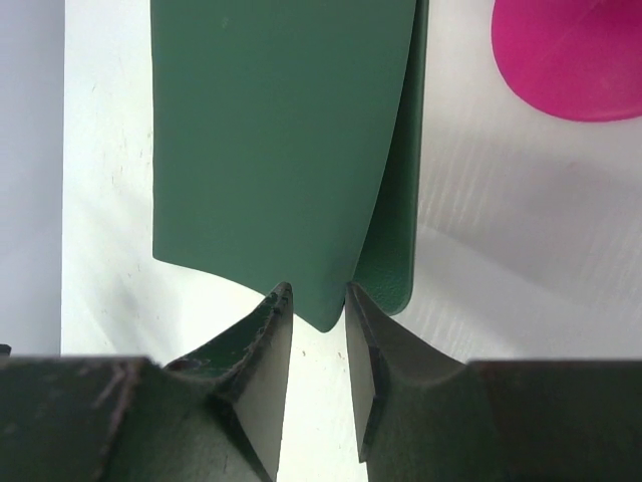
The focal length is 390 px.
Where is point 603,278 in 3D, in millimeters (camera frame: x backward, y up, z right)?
(-121, -11, 88)

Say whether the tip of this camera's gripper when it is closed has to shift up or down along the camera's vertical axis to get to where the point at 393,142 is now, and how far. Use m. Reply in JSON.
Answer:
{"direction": "up", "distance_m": 0.060}

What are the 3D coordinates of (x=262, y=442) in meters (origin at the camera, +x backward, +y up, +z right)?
(-0.075, -0.038, -0.012)

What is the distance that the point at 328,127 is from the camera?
182 millimetres

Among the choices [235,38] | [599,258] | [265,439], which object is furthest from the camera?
[235,38]

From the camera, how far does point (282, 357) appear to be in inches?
4.28

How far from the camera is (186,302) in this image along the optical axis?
30.7 cm

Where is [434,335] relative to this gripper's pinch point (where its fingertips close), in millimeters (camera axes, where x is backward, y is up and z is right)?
(-13, -21, 48)

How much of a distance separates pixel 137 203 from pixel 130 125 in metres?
0.070

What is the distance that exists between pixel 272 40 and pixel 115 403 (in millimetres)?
206

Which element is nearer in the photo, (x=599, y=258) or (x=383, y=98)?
(x=599, y=258)

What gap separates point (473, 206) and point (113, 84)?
360 millimetres

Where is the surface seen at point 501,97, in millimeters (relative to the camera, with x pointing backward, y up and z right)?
(-136, 51, 63)

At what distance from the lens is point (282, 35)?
19.5 cm

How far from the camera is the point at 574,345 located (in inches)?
5.05

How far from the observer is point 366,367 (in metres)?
0.084

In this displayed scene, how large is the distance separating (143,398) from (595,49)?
0.145 meters

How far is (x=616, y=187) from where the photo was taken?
11.6 centimetres

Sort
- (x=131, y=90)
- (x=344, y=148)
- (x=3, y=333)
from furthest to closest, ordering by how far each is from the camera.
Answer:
(x=3, y=333)
(x=131, y=90)
(x=344, y=148)

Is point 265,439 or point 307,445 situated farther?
point 307,445

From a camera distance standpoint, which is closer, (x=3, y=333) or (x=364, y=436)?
(x=364, y=436)

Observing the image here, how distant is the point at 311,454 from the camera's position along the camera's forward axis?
224 mm

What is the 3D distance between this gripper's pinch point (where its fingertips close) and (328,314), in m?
0.055

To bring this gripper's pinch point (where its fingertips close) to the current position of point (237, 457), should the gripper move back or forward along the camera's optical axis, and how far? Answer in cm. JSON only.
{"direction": "back", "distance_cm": 8.5}

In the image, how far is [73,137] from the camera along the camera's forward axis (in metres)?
0.459

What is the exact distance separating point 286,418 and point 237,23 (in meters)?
0.233

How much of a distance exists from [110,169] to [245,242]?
0.235 m
